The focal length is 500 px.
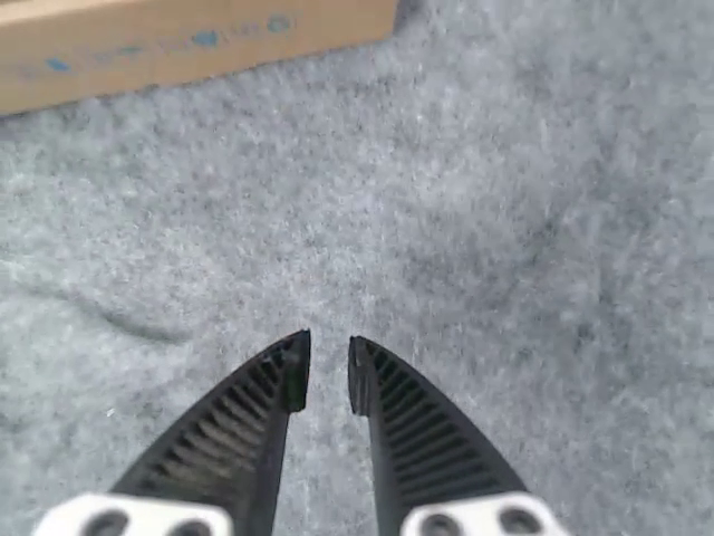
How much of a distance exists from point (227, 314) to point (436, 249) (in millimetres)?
77

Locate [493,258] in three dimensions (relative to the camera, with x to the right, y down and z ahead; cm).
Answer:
(4.5, -0.4, 17.8)

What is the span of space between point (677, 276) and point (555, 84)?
81 millimetres

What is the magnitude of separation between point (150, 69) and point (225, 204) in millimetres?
49

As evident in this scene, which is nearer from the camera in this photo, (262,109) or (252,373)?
(252,373)

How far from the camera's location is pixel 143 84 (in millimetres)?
175

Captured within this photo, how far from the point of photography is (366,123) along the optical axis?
180 mm

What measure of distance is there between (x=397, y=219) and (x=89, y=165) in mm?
111

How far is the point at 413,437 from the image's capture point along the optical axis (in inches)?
3.80

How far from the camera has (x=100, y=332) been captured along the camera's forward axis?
0.577 ft

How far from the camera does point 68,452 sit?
0.17m

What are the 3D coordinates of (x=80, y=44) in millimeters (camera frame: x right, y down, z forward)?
(-81, -63, 142)

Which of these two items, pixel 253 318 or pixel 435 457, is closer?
pixel 435 457

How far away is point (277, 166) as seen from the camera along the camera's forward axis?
0.18 metres

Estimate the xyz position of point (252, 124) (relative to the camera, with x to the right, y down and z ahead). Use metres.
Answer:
(-0.041, -0.052, 0.180)

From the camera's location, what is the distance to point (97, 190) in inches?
7.05

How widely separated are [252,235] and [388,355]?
0.264ft

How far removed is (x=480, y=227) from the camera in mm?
179

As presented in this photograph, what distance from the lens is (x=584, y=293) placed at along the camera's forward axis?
178 millimetres

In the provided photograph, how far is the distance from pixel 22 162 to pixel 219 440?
0.483ft

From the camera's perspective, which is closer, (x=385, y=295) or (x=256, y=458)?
(x=256, y=458)
